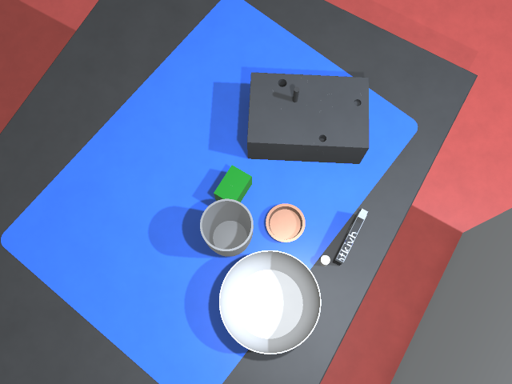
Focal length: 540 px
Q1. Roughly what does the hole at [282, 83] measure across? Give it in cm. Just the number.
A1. 1.4

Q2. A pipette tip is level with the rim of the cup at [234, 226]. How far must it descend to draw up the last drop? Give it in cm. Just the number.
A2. 10.0

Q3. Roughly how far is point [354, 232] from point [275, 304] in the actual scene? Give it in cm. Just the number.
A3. 16.5

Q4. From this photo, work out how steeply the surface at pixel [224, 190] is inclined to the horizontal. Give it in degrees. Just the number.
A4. 0

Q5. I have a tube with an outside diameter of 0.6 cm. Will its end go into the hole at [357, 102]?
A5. yes

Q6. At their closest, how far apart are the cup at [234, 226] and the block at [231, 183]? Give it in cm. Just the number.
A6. 0.8

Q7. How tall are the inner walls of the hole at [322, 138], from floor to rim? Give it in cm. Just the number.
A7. 1.5

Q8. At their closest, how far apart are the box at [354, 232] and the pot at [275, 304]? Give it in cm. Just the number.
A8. 4.7

